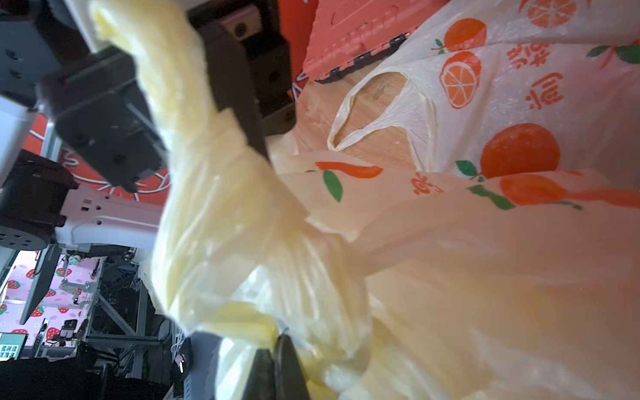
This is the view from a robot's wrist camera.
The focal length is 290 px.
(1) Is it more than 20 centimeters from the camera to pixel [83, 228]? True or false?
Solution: true
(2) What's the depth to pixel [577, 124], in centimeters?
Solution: 25.6 centimeters
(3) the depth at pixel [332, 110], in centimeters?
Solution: 53.8 centimeters
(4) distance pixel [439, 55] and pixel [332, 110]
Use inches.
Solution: 8.4 inches
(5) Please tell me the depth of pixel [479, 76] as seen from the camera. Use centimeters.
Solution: 31.7 centimeters
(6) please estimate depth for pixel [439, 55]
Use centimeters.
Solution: 35.8 centimeters
